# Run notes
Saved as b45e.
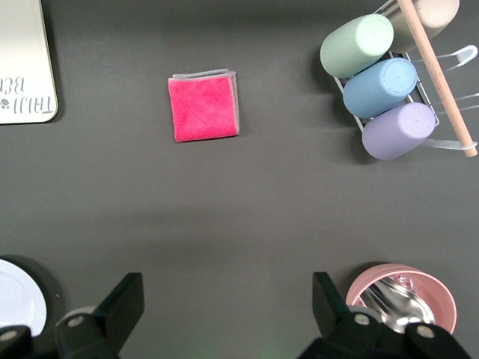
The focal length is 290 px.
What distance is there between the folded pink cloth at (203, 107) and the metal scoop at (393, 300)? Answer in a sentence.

They're about 525 millimetres apart.

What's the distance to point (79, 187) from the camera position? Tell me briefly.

Depth: 585 millimetres.

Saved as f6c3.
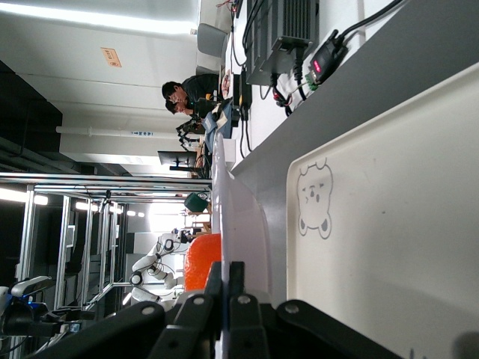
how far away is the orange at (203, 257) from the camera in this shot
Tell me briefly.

Maybe 195 millimetres.

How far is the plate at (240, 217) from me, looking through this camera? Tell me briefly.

188 millimetres, roughly.

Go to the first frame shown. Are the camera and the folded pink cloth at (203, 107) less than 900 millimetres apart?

yes

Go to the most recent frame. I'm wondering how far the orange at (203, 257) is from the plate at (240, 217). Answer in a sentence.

It comes to 38 millimetres.

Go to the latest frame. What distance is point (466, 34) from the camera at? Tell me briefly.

Roughly 183 millimetres from the viewpoint.

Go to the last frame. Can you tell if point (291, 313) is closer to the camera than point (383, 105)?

yes

